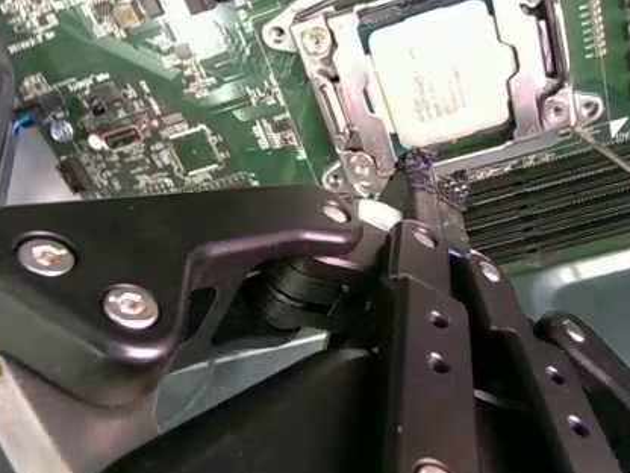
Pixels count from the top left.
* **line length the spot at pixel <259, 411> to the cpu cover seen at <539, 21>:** 0.16 m.
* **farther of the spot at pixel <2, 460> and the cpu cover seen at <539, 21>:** The cpu cover seen at <539, 21>.
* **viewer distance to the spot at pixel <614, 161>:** 0.21 m.
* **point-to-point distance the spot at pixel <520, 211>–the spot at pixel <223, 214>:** 0.15 m.
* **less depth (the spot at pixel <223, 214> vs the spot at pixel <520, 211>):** The spot at pixel <223, 214>.
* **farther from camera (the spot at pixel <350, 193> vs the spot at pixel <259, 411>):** The spot at pixel <350, 193>.
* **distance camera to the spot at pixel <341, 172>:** 0.22 m.
